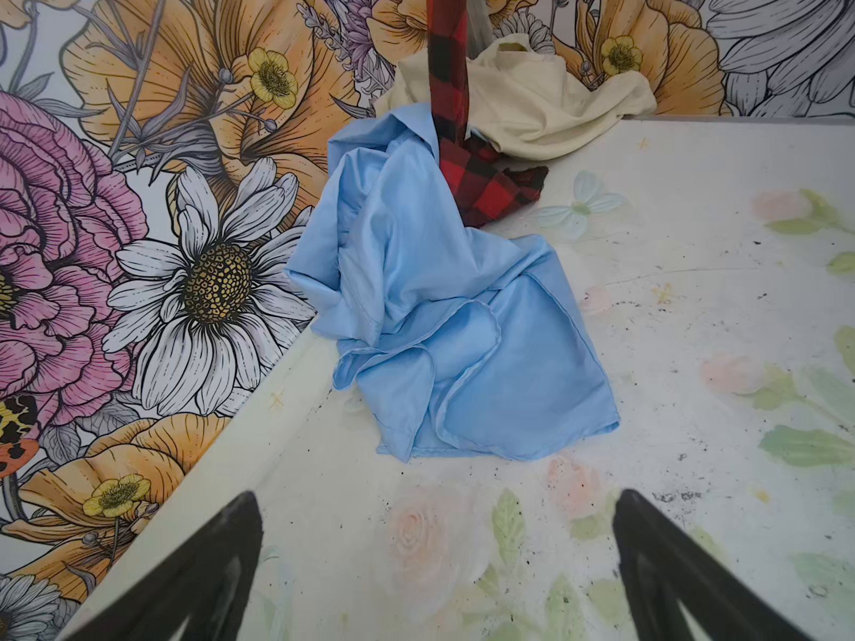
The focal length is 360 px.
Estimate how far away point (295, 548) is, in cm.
37.5
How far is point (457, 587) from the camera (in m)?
0.300
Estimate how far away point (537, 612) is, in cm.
27.1
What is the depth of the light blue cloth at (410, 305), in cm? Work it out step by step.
Real span ≈ 26.8 cm
Edge pixels: (332, 338), (550, 248)
Span in the image = √((550 - 332)² + (338 - 248)²) = 236 px
Depth = focal length · real span / span in the image = 360 · 26.8 / 236 = 40.9 cm
